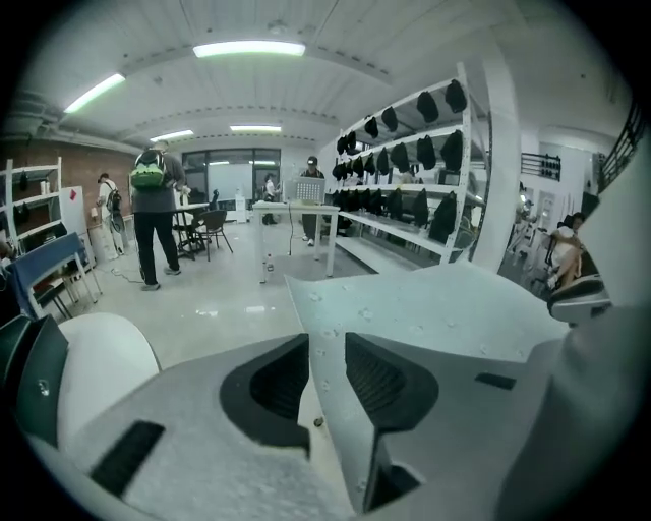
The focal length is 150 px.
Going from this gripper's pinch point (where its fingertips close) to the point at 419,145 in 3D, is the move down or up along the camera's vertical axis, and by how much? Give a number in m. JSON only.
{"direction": "up", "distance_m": 0.889}

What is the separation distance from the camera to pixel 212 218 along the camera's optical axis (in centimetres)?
178.6

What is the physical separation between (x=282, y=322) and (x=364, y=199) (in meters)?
1.471

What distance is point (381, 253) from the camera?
2093 millimetres

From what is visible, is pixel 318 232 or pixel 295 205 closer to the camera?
pixel 295 205

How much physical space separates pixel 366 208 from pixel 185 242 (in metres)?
2.954

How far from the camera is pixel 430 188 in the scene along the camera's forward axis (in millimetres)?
933

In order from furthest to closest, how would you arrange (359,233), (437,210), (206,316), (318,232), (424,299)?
(359,233) → (318,232) → (206,316) → (437,210) → (424,299)

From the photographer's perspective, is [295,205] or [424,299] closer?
[424,299]

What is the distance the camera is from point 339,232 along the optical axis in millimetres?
3481

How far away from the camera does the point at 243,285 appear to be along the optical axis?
4.741ft

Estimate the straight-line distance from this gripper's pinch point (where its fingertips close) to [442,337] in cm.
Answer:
22.5

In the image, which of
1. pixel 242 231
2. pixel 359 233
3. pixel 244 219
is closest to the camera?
pixel 359 233

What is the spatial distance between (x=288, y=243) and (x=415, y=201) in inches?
88.31

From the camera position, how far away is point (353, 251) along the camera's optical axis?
2.116m

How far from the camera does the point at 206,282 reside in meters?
1.412

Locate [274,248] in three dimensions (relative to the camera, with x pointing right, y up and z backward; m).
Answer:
(-0.844, 0.178, -2.484)

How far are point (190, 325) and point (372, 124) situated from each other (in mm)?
2528

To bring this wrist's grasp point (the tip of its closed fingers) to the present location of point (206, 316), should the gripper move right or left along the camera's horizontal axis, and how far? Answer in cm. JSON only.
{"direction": "left", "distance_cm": 94.1}

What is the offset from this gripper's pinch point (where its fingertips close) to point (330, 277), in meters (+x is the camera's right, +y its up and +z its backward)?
(0.055, -0.154, -1.642)

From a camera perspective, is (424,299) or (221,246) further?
(221,246)

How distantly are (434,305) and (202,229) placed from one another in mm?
2695

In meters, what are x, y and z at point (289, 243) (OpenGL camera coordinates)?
(-0.655, 0.292, -2.791)

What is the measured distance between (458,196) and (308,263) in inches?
69.05

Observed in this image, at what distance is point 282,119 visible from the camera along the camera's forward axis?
2854 millimetres

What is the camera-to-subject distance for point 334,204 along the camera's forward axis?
240.8 centimetres

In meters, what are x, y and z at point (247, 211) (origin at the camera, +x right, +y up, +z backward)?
(-2.580, 1.623, -4.701)
